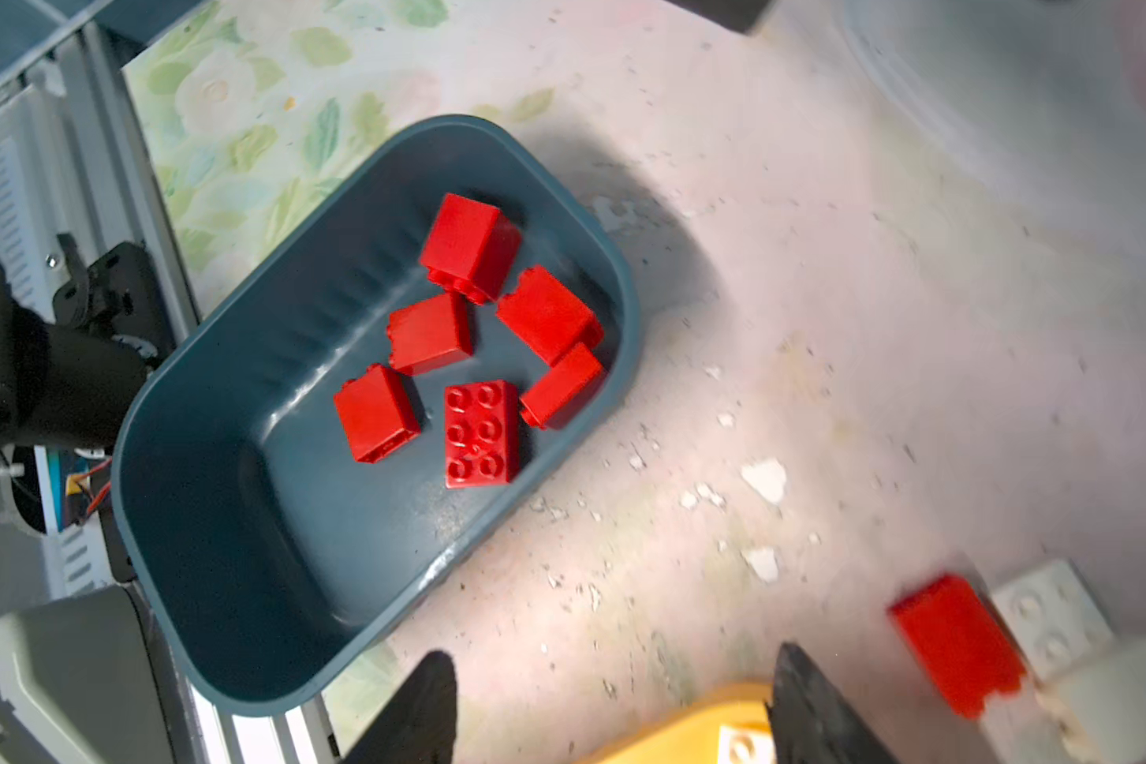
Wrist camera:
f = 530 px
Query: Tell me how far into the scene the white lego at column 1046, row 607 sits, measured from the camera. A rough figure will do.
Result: Looks like 213 millimetres.
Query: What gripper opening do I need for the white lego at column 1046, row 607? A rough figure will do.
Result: Somewhere near 34 millimetres.
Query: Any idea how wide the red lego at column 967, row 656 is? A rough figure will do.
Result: About 33 millimetres, judging by the image.
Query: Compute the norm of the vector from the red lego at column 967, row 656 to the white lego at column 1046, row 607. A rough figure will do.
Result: Around 39 millimetres, point to point.
